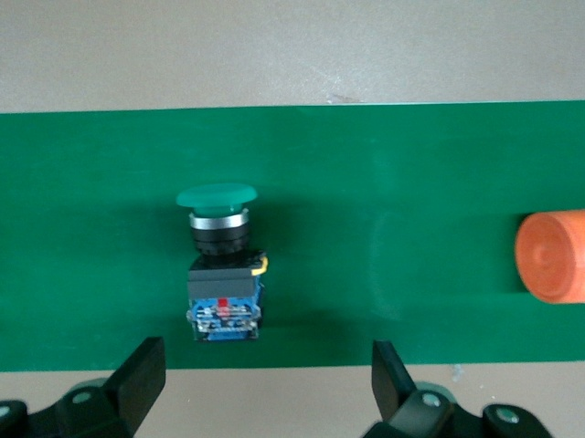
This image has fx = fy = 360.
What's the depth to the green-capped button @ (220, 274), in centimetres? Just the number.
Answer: 16.5
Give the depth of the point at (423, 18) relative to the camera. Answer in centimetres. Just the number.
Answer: 23.6
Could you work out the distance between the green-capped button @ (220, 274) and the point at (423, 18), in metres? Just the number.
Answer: 0.214
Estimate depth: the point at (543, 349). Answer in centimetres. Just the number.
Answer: 20.5
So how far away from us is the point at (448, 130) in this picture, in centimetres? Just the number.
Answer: 18.1
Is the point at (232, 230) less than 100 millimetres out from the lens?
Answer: No
